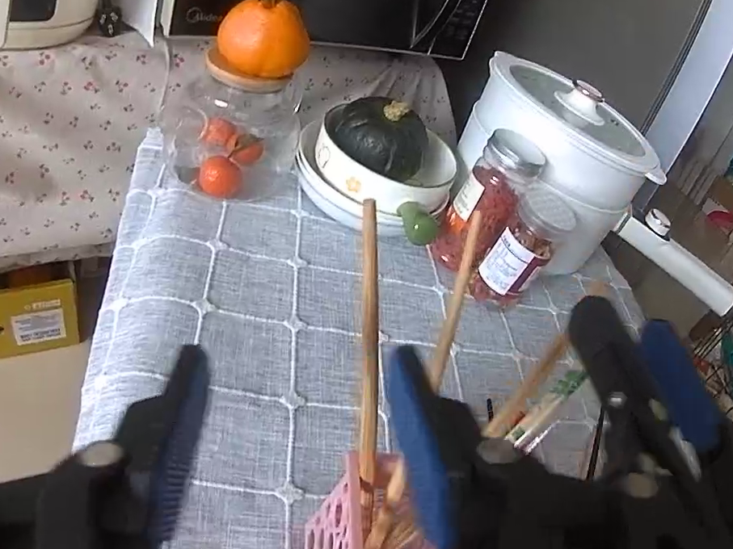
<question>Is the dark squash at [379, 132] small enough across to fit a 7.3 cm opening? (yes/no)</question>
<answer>no</answer>
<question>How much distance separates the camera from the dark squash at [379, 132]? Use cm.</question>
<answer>46.7 cm</answer>
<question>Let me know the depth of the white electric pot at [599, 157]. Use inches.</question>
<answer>16.2 in</answer>
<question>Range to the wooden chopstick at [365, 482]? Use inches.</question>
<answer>8.1 in</answer>
